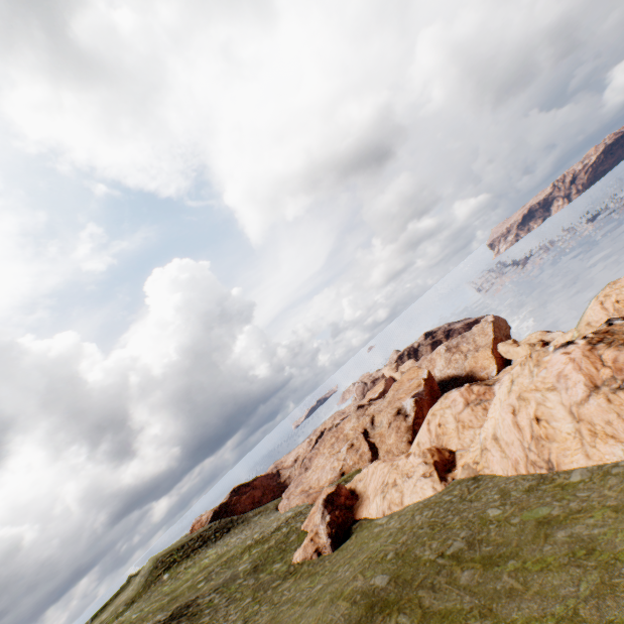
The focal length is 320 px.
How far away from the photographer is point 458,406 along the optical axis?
34.3 m

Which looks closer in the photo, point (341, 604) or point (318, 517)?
point (341, 604)

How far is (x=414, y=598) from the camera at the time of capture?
46.2 ft

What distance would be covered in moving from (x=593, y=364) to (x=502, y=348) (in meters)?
48.5

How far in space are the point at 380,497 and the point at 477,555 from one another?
16.8m

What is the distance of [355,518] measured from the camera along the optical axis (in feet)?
107

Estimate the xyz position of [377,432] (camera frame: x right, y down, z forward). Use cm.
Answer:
(1152, 2127, 5672)

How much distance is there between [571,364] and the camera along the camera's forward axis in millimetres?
19946

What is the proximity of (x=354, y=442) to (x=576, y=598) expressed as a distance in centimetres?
4902

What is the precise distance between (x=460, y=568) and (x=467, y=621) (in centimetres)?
320

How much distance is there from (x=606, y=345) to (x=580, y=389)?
3.11 m

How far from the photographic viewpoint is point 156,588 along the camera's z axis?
47.7 m

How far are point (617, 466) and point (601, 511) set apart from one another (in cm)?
400

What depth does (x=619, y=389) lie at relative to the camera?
17.7 m

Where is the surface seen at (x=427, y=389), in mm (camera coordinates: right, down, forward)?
(21510, 14456, 59933)

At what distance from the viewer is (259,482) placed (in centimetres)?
7841

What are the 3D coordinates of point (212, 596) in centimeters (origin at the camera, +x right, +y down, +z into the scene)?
(-874, 2497, 2842)

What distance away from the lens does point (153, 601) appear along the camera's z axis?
136 feet

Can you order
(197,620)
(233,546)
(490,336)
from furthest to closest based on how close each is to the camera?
1. (490,336)
2. (233,546)
3. (197,620)

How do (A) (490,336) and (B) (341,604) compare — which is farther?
(A) (490,336)

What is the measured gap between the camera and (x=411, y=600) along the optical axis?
46.1 ft

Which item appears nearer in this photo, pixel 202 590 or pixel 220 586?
pixel 220 586

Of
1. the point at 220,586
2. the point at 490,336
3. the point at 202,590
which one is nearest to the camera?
the point at 220,586
